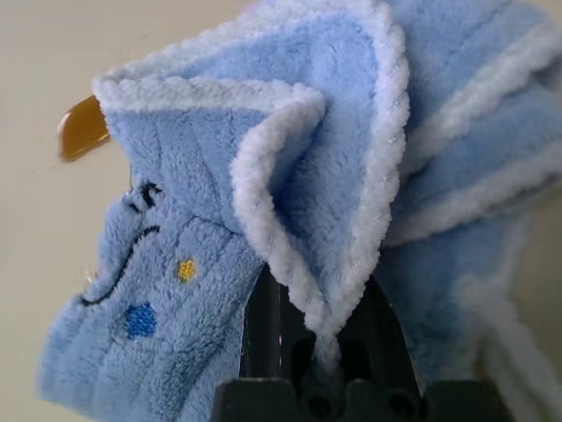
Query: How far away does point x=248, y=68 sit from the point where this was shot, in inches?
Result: 5 in
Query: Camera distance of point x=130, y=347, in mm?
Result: 121 mm
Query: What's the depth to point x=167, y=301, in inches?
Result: 5 in
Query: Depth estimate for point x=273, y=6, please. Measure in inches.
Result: 5 in
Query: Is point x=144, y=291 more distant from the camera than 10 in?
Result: no
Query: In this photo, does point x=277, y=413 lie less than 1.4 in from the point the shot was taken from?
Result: no
